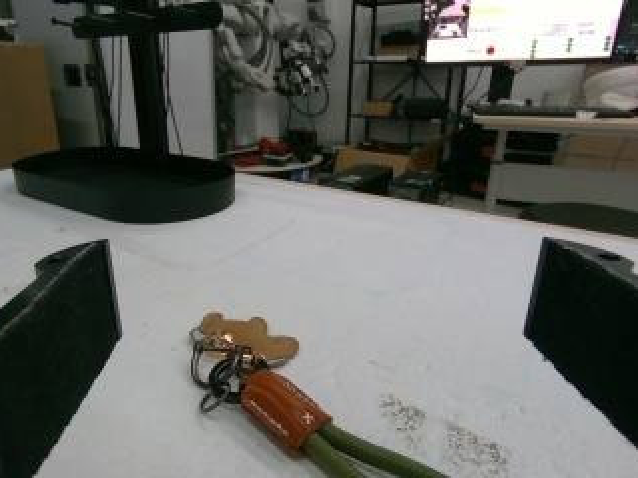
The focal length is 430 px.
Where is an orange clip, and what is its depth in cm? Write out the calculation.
Location: (274, 401)
Opposite edges: (266, 425), (298, 389)
Size in the image = sqrt((298 - 266)^2 + (425 - 389)^2) = 48 px
Real size: about 1.9 cm
Distance from the camera = focal length * real size / size in the image = 430 * 1.9 / 48 = 17.0 cm
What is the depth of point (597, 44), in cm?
135.3
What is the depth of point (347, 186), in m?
1.68
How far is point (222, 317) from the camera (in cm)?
24.1
